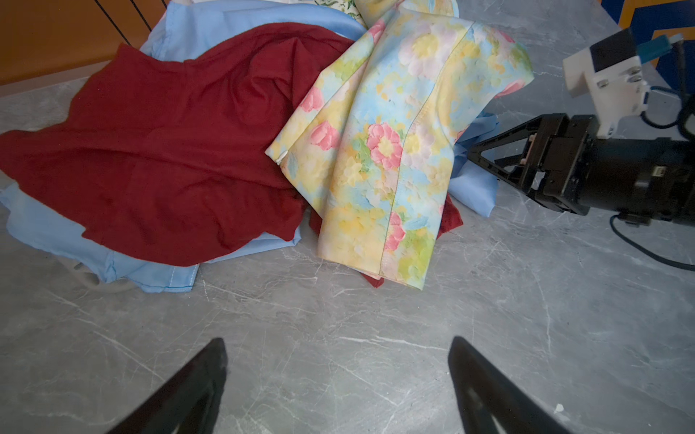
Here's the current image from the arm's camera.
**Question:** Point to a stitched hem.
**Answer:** (x=173, y=277)

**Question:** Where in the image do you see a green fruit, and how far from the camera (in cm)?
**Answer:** Not in view.

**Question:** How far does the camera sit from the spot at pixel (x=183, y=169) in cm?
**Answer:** 24.8

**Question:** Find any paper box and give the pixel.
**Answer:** Not in the image.

